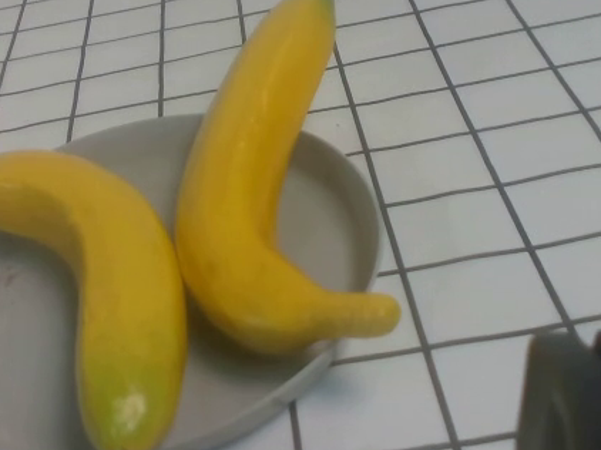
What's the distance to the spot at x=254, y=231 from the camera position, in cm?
The camera sees the spot at x=254, y=231 at a depth of 30.7 cm.
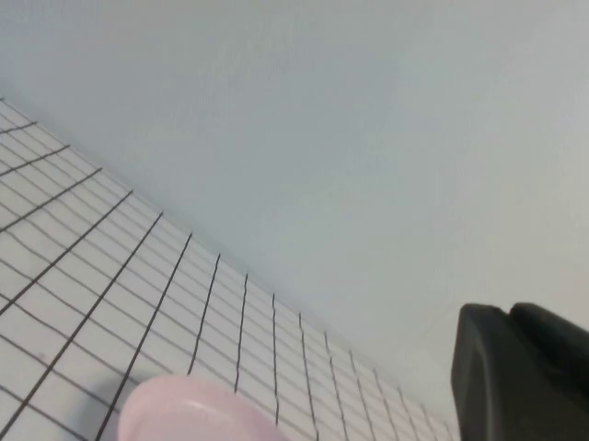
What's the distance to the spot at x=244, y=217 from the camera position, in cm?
The camera sees the spot at x=244, y=217 at a depth of 75.0 cm.
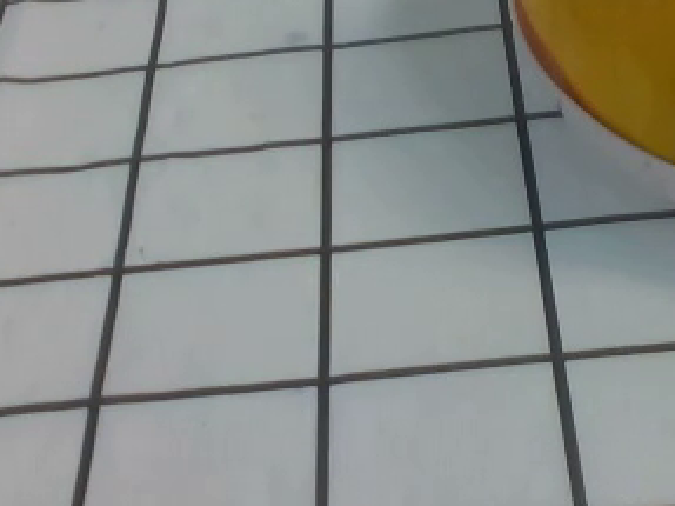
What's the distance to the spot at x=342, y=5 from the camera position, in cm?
The camera sees the spot at x=342, y=5 at a depth of 39.3 cm.
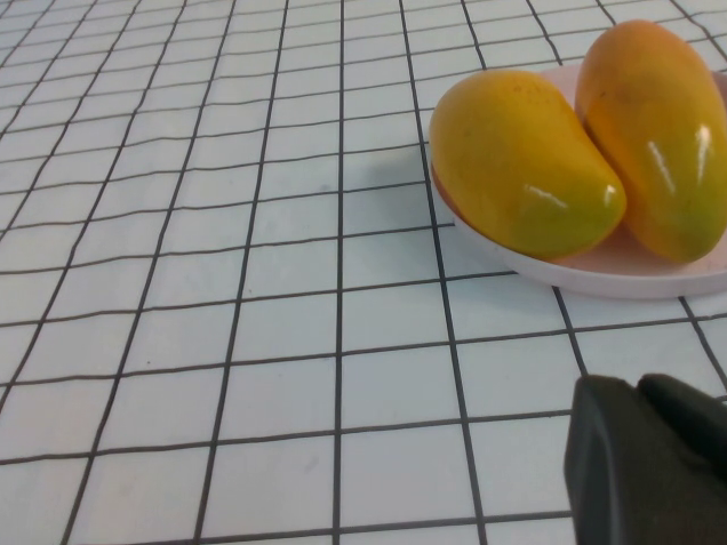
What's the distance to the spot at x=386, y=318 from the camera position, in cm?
The camera sees the spot at x=386, y=318 at a depth of 30.4 cm.
